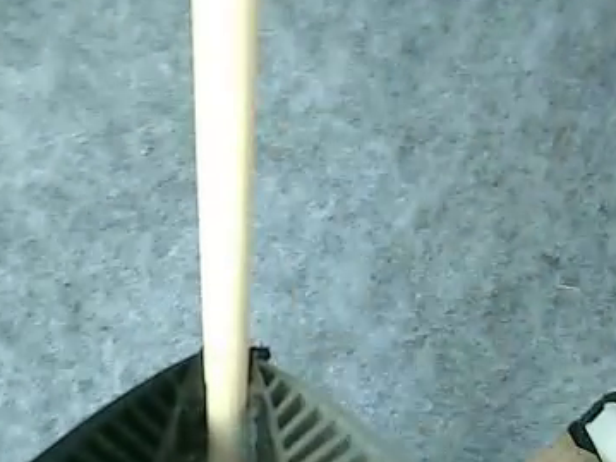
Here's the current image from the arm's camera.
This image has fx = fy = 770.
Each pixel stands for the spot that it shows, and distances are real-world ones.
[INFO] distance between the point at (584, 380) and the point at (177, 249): 10.6 cm
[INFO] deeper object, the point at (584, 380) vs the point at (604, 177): the point at (584, 380)
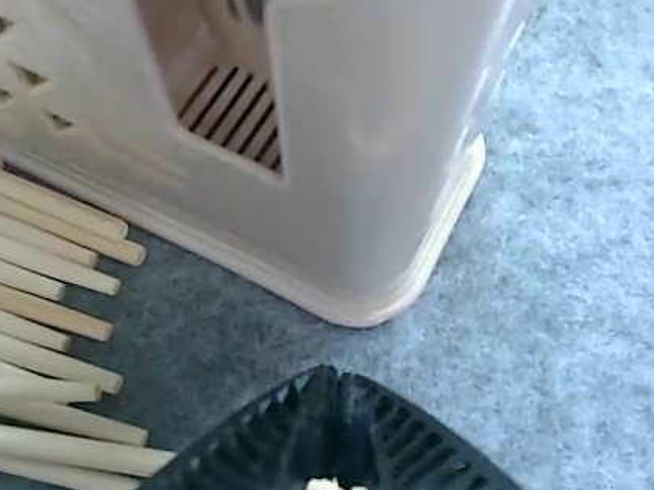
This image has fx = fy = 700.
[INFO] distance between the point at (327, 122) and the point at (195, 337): 8.7 cm
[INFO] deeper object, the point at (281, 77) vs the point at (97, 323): the point at (97, 323)
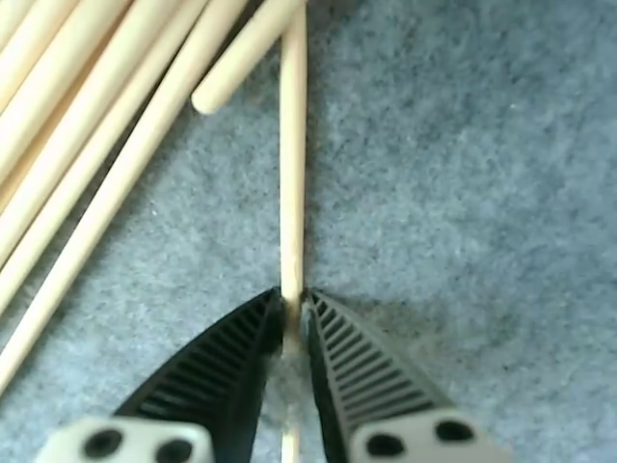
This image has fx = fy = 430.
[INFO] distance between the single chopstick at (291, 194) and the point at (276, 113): 1.9 cm
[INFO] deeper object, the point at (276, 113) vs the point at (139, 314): the point at (139, 314)
